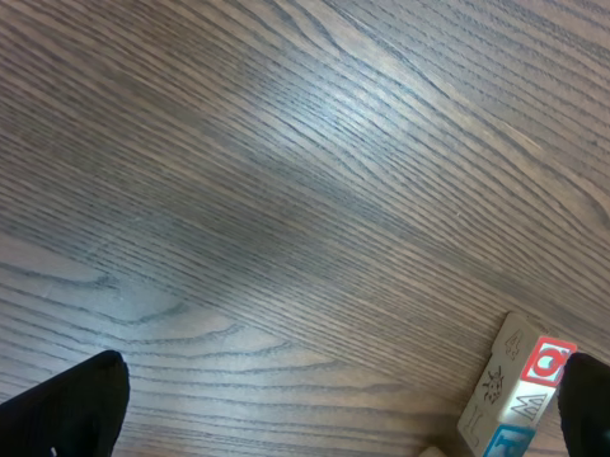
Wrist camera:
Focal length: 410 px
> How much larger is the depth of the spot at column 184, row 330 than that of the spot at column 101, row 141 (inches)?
1.3
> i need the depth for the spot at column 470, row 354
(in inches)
10.1
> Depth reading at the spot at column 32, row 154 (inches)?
7.5
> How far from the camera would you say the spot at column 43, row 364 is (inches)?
8.7
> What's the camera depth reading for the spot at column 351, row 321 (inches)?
9.4
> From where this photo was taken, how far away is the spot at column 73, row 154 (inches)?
7.6
